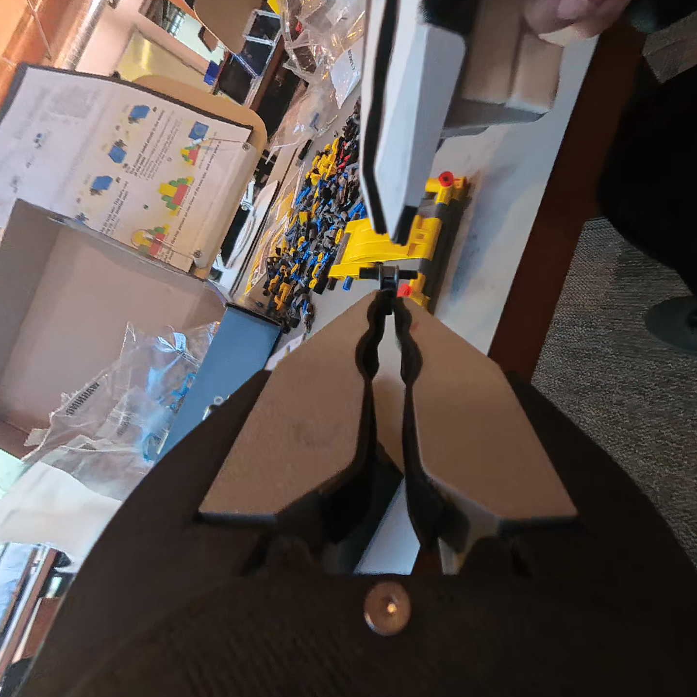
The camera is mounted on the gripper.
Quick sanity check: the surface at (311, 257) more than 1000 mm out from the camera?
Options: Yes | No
No

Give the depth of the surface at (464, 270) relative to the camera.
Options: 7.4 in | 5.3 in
7.4 in

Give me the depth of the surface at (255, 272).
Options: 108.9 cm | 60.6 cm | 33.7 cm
60.6 cm

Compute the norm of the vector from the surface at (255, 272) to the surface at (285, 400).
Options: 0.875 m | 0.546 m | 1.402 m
0.546 m

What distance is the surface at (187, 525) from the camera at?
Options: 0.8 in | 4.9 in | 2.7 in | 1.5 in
2.7 in

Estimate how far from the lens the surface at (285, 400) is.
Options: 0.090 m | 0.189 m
0.090 m

